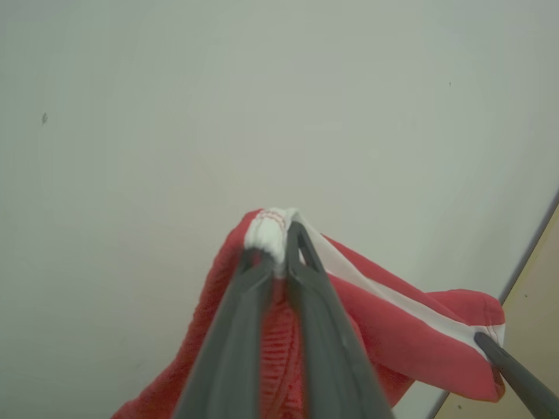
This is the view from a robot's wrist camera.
In three-dimensional space, how far apart are the point at (87,128) and the pale wall at pixel (127,116)?
Options: 0.023 m | 0.039 m

0.039 m

In three-dimensional space, how far apart are the point at (116,343) and the point at (226,78)?
Options: 0.337 m | 0.176 m

0.337 m

In three-dimensional space, how far apart are the point at (399,251) and the point at (224,33)?
Options: 0.360 m | 0.532 m | 0.244 m | 0.787 m

0.532 m

In three-dimensional space, how far apart are the point at (88,320) and the point at (130,331)?
Options: 0.026 m | 0.051 m

0.051 m

Distance of the pale wall at pixel (127,116) from the lens?
Options: 0.416 m | 0.275 m

0.275 m

